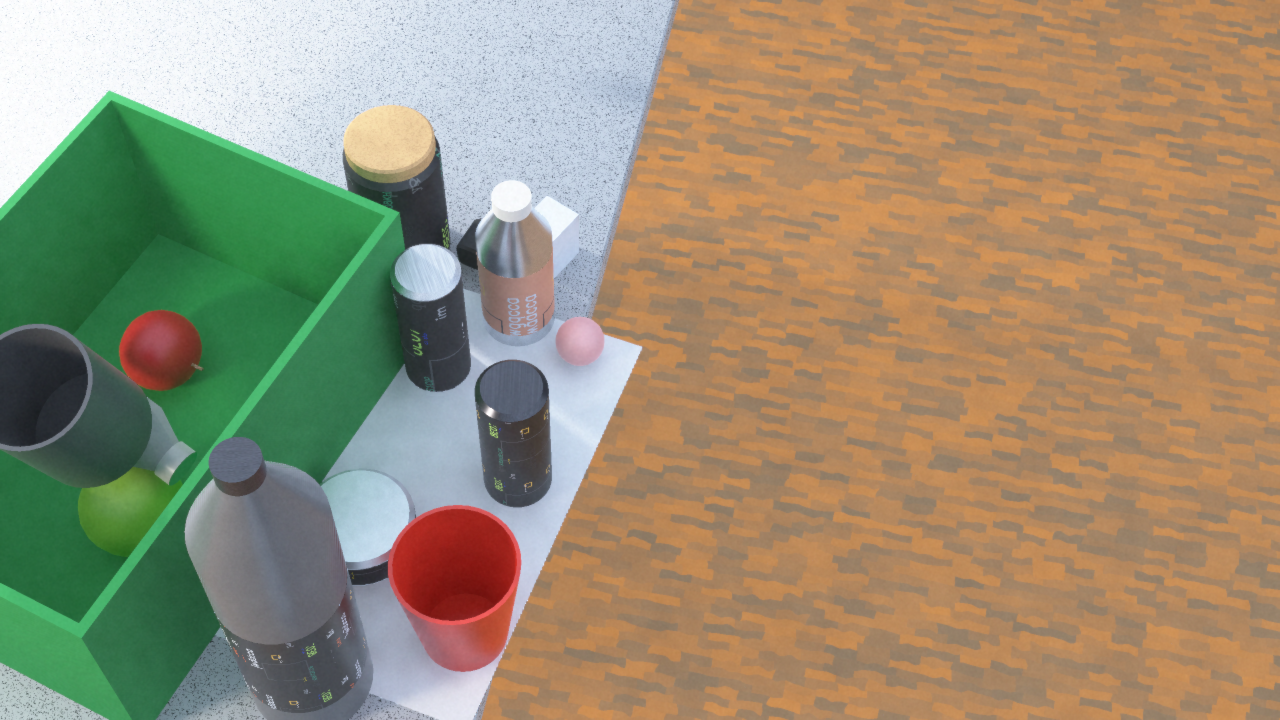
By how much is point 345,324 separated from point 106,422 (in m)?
0.193

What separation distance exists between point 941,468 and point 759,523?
0.900 ft

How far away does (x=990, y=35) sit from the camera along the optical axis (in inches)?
109.59

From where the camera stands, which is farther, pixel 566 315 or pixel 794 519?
pixel 794 519

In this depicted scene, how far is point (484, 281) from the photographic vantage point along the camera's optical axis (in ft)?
4.271

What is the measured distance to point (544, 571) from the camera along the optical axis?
221.0cm

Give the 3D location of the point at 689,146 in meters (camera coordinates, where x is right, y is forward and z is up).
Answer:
(0.079, 2.630, 0.340)

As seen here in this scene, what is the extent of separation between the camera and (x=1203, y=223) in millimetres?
2570

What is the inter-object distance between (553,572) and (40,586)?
1045 millimetres

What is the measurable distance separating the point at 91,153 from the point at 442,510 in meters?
0.409

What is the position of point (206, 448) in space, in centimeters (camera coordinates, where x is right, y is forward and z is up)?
(-33.9, 129.3, -6.9)

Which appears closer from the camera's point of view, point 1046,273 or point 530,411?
point 530,411

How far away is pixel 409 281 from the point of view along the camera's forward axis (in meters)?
1.225

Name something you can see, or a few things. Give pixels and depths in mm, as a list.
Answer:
- cup (457, 583): 1217 mm
- jar (399, 170): 1276 mm

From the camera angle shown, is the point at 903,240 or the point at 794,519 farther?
the point at 903,240

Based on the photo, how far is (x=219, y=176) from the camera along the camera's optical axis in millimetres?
1283

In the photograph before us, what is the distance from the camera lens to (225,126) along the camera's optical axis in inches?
58.37

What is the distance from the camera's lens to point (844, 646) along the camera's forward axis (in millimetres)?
2161
